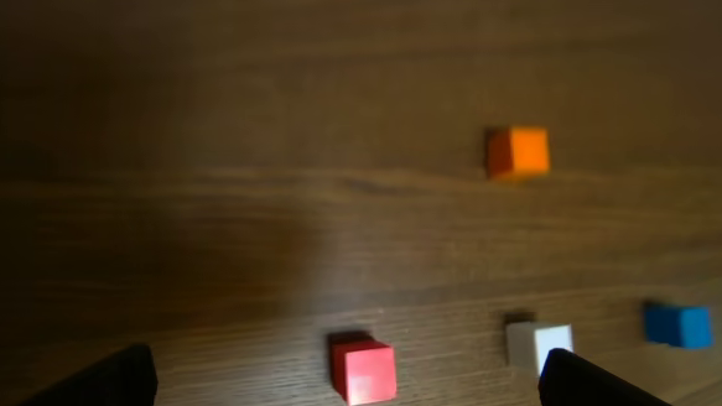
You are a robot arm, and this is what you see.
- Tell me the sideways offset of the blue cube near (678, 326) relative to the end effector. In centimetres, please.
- About 21.6 centimetres right.
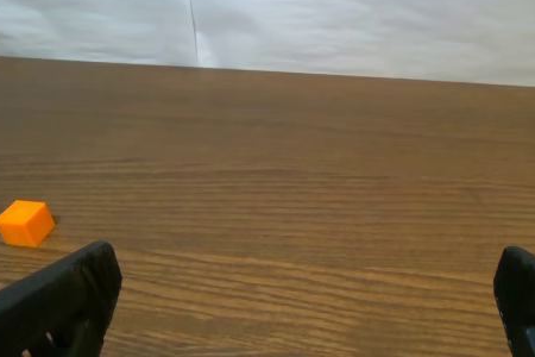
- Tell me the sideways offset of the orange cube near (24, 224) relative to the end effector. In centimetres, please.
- About 22.9 centimetres left.
